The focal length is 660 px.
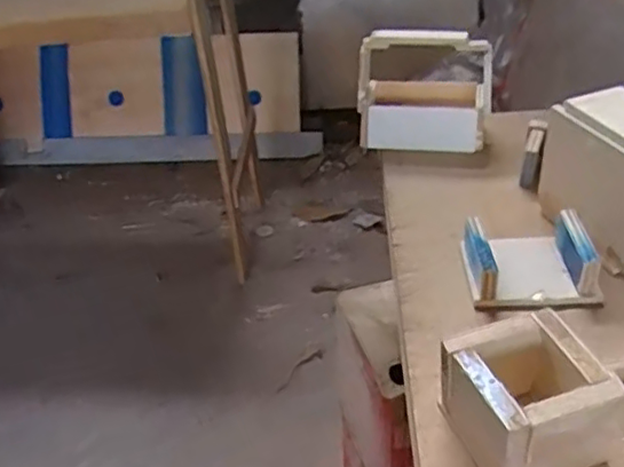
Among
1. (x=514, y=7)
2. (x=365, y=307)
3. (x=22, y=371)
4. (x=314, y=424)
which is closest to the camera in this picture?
(x=365, y=307)

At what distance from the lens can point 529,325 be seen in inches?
20.36

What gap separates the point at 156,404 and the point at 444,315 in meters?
1.094

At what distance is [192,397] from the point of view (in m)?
1.577

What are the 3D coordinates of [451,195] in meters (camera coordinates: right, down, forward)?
(0.170, -0.047, 0.811)

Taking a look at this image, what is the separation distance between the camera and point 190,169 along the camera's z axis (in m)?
2.265

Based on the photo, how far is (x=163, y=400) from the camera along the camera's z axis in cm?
157.1

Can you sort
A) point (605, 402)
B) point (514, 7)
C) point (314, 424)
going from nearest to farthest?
point (605, 402) → point (314, 424) → point (514, 7)

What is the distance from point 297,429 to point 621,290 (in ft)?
3.139

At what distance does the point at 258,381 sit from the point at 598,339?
1098mm

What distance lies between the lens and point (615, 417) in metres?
0.465

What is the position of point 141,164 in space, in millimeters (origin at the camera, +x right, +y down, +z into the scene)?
(-611, -248, 2327)

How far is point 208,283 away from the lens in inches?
72.99

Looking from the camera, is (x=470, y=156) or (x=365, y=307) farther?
(x=365, y=307)

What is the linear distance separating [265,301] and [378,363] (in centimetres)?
86.4

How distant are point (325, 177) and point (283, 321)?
26.81 inches

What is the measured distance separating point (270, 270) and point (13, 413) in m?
0.764

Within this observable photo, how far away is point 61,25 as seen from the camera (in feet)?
4.433

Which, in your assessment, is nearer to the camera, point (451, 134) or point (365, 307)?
point (451, 134)

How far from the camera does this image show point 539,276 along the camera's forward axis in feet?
2.160

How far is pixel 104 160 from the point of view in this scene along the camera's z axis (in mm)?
2325

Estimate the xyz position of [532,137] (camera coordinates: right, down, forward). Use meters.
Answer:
(0.260, -0.113, 0.788)

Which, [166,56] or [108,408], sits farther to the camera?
[166,56]
